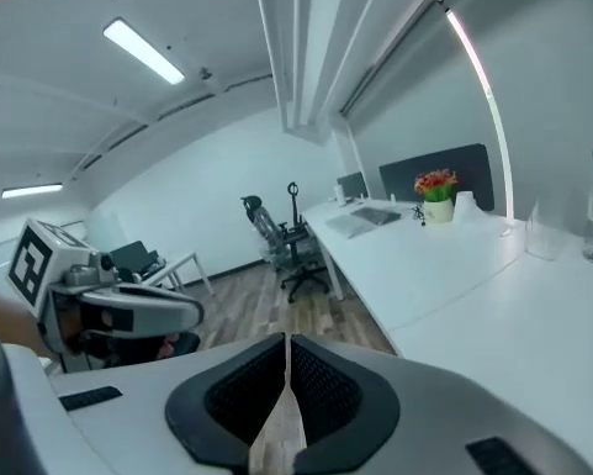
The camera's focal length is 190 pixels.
In this picture, how far from the camera is the surface at (x=433, y=120) (cm)?
87.7 centimeters

How far off is the surface at (x=333, y=360) from the surface at (x=253, y=290) (cm)?
250.9 centimeters

Please compute the straight-line distance between the surface at (x=144, y=238) and the surface at (x=264, y=348). (in cm)
414.7 centimeters

What's the distance from my viewpoint to the surface at (x=144, y=238) (cm)?
301.9 centimeters

Depth reading at the surface at (x=443, y=297) (cm)?
30.5 centimeters

Is the surface at (x=333, y=360) or the surface at (x=255, y=295) the nearer one?
the surface at (x=333, y=360)

Which is nearer in depth, the surface at (x=253, y=290) or the surface at (x=264, y=348)?
the surface at (x=264, y=348)

Any idea how far the surface at (x=443, y=297) is from the surface at (x=255, y=295) (cm)?
220.3 centimeters

